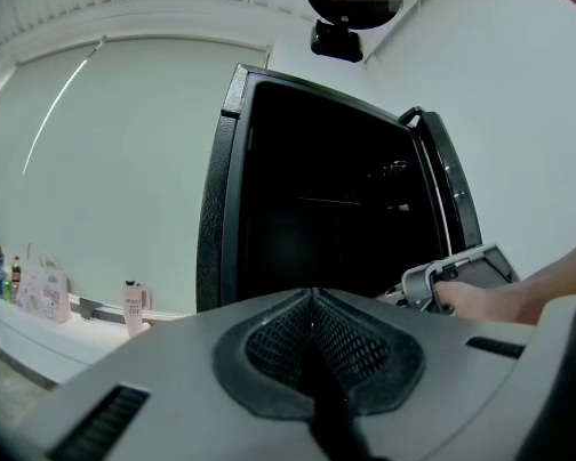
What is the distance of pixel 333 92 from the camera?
0.235m

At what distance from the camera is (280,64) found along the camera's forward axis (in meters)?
0.878

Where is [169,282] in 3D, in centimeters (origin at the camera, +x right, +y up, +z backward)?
(-59.7, -27.3, -80.1)

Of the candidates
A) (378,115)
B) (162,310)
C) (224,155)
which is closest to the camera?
(224,155)

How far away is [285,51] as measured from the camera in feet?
2.942

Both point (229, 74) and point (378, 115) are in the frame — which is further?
point (229, 74)

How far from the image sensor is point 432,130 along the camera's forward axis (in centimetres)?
23.5

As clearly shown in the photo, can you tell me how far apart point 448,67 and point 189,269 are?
2207mm

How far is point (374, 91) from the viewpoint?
1101 millimetres

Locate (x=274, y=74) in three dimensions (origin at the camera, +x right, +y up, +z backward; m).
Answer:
(-0.028, 0.239, -0.205)

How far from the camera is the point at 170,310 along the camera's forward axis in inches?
31.06

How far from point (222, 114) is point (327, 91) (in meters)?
0.187

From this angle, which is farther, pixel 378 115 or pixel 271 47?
pixel 271 47

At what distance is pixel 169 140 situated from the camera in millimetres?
828

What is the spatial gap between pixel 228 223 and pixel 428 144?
38.5 cm

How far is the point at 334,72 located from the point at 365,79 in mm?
353

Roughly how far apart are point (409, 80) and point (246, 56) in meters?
1.447

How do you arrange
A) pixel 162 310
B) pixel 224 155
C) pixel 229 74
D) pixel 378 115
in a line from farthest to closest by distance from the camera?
pixel 229 74
pixel 162 310
pixel 378 115
pixel 224 155

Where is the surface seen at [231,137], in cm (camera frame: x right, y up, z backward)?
(-6.3, 9.7, -16.6)

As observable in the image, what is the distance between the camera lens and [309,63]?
94.0cm

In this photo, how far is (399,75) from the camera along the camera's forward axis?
1.032 m

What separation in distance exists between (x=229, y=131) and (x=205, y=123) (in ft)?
3.254

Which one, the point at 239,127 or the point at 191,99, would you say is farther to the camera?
the point at 191,99
